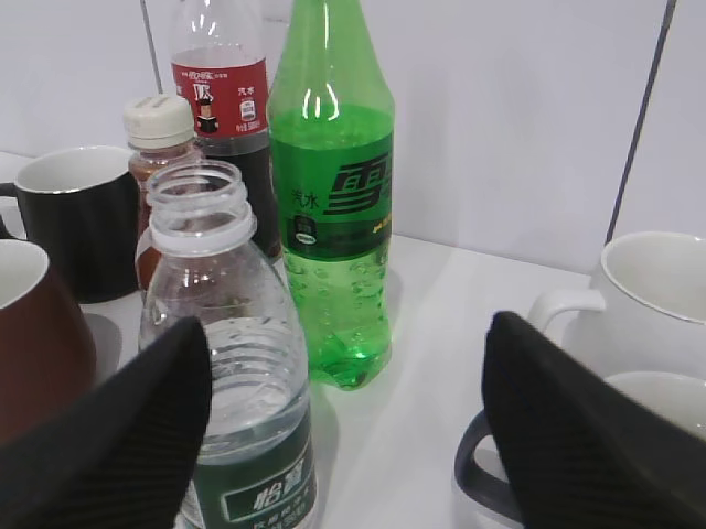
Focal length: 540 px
distance, fingertips to the cup at x=77, y=195: 30.3 centimeters
